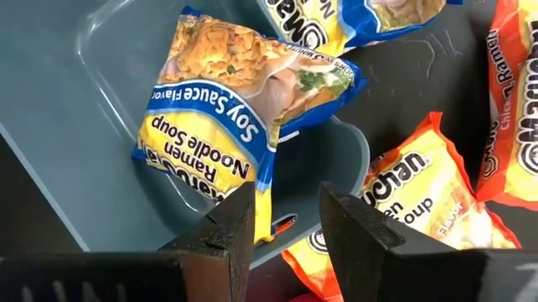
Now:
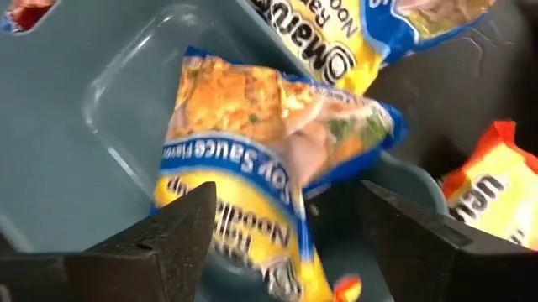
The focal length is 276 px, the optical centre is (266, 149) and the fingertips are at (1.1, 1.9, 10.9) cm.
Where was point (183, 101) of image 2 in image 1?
[176, 54]
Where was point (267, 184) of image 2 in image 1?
[233, 125]
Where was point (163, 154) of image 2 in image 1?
[153, 96]
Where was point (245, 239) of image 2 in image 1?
[211, 171]
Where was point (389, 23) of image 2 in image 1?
[360, 12]
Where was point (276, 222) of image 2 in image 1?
[237, 158]
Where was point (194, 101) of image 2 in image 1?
[185, 53]
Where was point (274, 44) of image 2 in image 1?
[261, 11]
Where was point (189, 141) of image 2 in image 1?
[176, 86]
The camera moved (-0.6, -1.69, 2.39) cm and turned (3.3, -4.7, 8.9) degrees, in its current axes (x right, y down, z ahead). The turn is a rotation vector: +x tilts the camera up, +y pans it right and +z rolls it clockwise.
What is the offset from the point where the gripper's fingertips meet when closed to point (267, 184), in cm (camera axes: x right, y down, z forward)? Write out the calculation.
Match in image 1: (233, 125)
Lens distortion: small
With the camera's turn undone = (233, 125) rotated by (-3.3, 4.7, -8.9) degrees = (254, 145)
Disparity in y = 145 - 184 = -39 px
Pixels from centre = 145 - 149 = -4 px
Depth = (focal length * move down - pixels from centre * move ahead) / disparity = (276 * (-1.69) - (-4) * 2.39) / (-39) = (-466.44 - (-9.56)) / (-39) = -456.88 / (-39) = 11.7 cm
Right of the camera = (x - centre x) * depth / focal length = (267 - 266) * 11.7 / 276 = 0.0 cm
Down from the camera = (y - centre y) * depth / focal length = (184 - 149) * 11.7 / 276 = 1.5 cm
Offset = (right, down, depth) - fingertips = (0.0, 1.5, 11.7) - (1.1, 1.9, 10.9) = (-1.1, -0.4, 0.8) cm
If I closed now, would that point be between the fingertips? maybe
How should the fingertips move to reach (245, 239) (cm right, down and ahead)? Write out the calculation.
Match in image 1: (211, 171)
Lens distortion: small
With the camera's turn undone = (211, 171) rotated by (-3.3, 4.7, -8.9) degrees = (239, 193)
Disparity in y = 193 - 239 = -46 px
Pixels from centre = 193 - 149 = 44 px
Depth = (focal length * move down - pixels from centre * move ahead) / disparity = (276 * (-1.69) - 44 * 2.39) / (-46) = (-466.44 - 105.16) / (-46) = -571.6 / (-46) = 12.4 cm
Right of the camera = (x - centre x) * depth / focal length = (245 - 266) * 12.4 / 276 = -0.9 cm
Down from the camera = (y - centre y) * depth / focal length = (239 - 149) * 12.4 / 276 = 4.0 cm
Offset = (right, down, depth) - fingertips = (-0.9, 4.0, 12.4) - (1.1, 1.9, 10.9) = (-2.0, 2.1, 1.5) cm
If I closed now, would that point be between the fingertips? no
